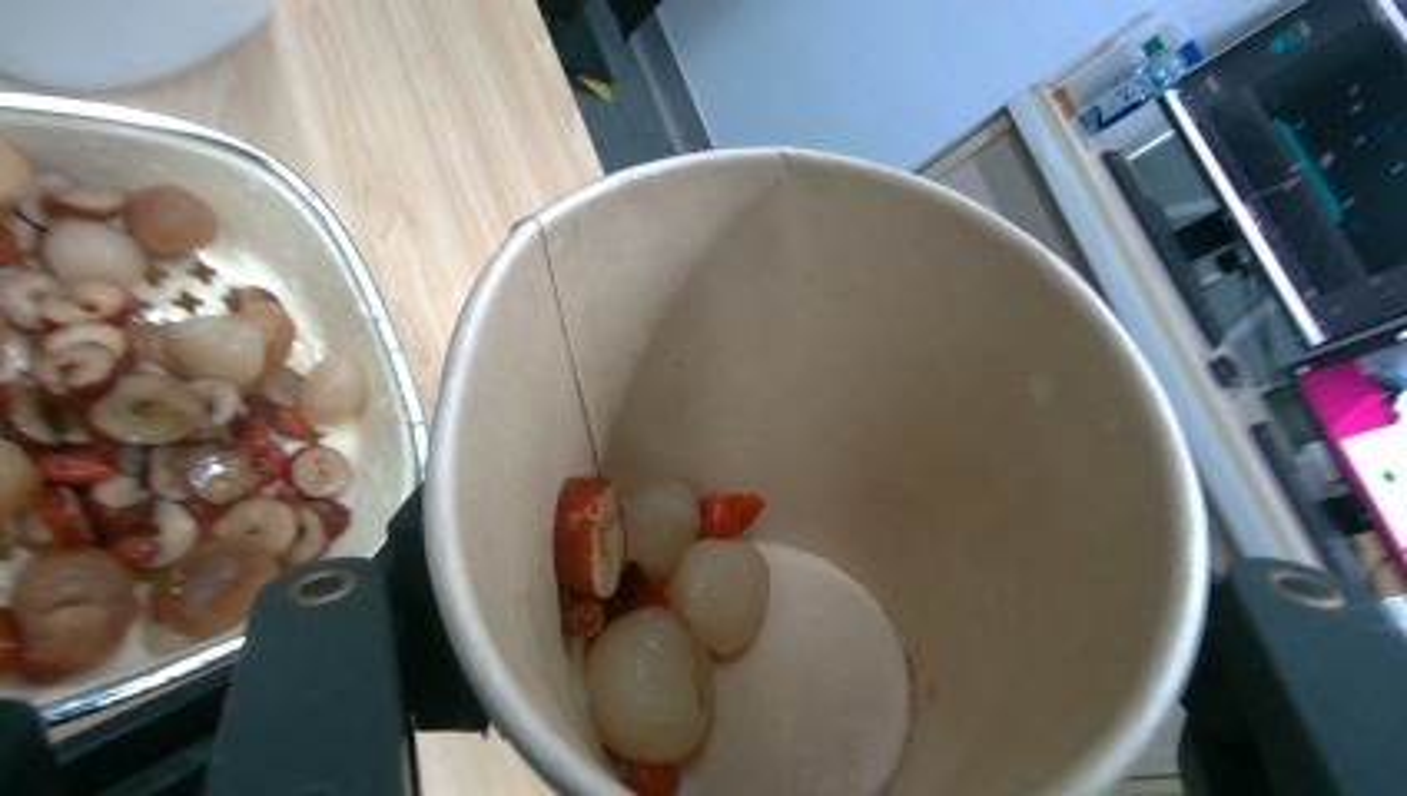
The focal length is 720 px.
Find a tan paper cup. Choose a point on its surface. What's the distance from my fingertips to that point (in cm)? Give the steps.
Where the fingertips would meet: pixel (758, 453), depth: about 11.2 cm
Tan paper cup: pixel (768, 323), depth: about 12.2 cm
Ahead = object depth - fingertip depth = 12.2 - 11.2 = 1.0 cm
Right of the fingertips: about 0.3 cm
Down from the fingertips: about -2.1 cm
Straight-line distance = sqrt(ahead^2 + right^2 + down^2) = sqrt(1.0^2 + 0.3^2 + (-2.1)^2) = 2.3 cm
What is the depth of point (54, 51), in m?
0.279
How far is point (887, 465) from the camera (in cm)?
13.1
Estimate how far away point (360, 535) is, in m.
0.194
